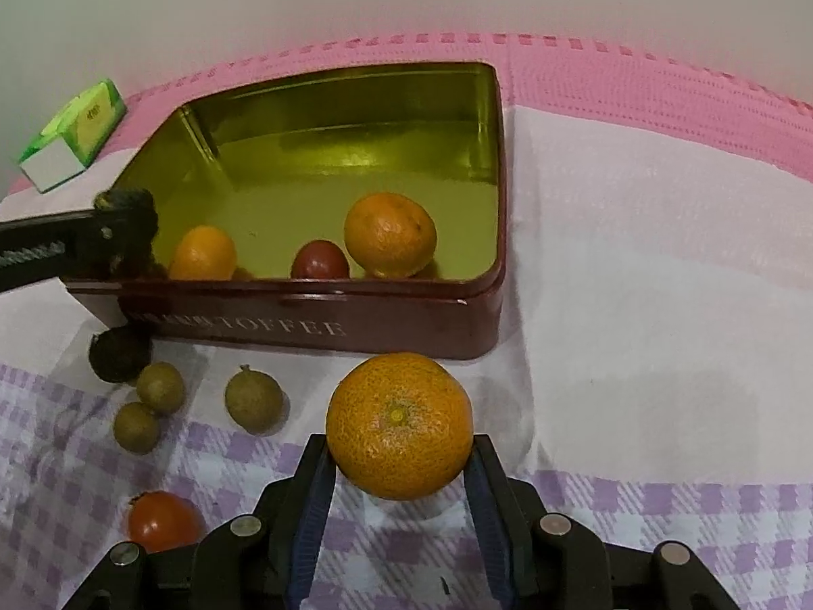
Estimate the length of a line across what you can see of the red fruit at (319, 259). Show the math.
Physical size ≈ 2.3 cm
Endpoints: (294, 259), (347, 259)
Size in the image = 347 - 294 = 53 px
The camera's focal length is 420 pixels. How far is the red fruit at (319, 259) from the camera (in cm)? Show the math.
Depth = focal length * physical size / size in the image = 420 * 2.3 / 53 = 18.2 cm
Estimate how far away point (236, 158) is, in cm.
27.5
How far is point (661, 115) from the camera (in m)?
0.241
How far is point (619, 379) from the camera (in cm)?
15.7
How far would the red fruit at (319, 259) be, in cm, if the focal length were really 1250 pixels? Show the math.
Depth = focal length * physical size / size in the image = 1250 * 2.3 / 53 = 54.2 cm
